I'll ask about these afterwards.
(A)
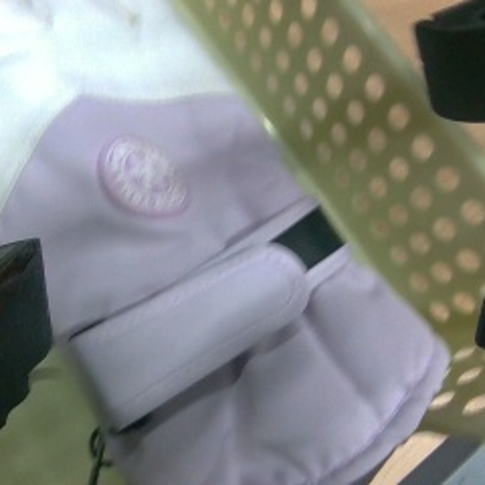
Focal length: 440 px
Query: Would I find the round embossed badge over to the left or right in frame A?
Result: Left
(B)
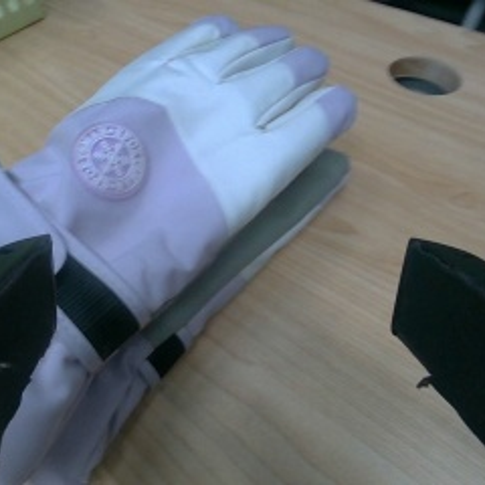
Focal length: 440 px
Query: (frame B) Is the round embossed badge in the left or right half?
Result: Left
